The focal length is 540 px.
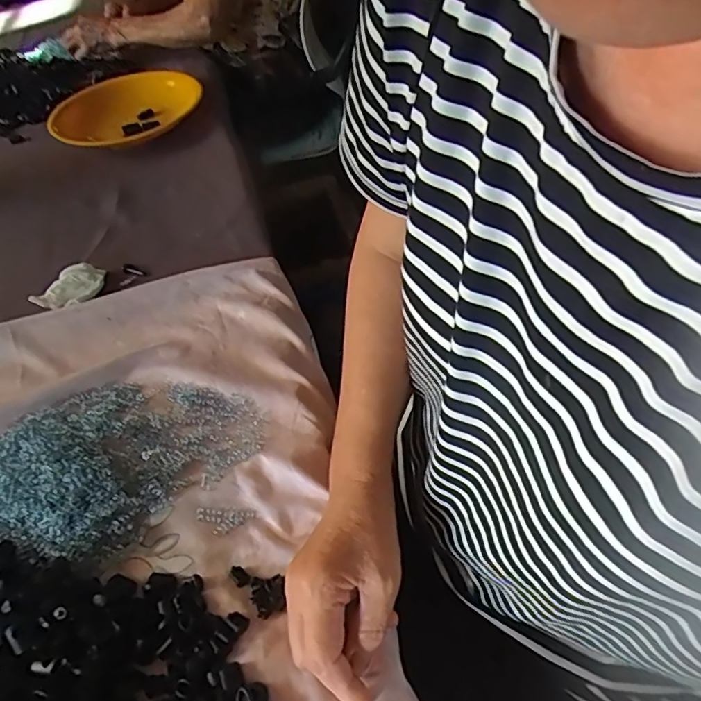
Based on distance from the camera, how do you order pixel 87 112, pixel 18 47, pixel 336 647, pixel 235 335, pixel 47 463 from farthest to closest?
pixel 18 47
pixel 87 112
pixel 235 335
pixel 47 463
pixel 336 647

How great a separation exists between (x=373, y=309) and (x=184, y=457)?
0.695 feet

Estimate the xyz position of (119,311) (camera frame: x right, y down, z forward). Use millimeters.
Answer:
(-255, -43, 596)

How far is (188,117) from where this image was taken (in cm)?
83.4

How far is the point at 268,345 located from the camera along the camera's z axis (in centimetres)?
55.6

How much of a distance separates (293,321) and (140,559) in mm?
275

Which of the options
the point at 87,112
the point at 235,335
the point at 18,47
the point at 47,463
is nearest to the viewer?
the point at 47,463

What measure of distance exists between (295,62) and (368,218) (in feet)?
2.320

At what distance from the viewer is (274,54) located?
0.971 m

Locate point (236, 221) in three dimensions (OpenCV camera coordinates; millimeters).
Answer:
(-143, -162, 676)

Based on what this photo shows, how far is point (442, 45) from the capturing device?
0.228 m

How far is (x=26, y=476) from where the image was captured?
17.78 inches

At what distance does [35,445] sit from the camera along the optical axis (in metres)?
0.472

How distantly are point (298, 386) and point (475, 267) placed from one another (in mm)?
299

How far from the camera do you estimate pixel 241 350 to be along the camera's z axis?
55.7cm

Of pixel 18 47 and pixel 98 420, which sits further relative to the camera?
pixel 18 47

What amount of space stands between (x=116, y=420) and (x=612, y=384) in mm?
436

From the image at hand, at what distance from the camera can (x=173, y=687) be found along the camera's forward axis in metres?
0.359

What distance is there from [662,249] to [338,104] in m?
1.059

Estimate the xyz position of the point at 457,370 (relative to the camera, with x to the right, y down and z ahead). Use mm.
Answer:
(56, 11, 284)

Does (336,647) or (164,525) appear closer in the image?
(336,647)

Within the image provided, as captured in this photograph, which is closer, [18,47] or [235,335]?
[235,335]

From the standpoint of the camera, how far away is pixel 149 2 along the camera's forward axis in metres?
1.024
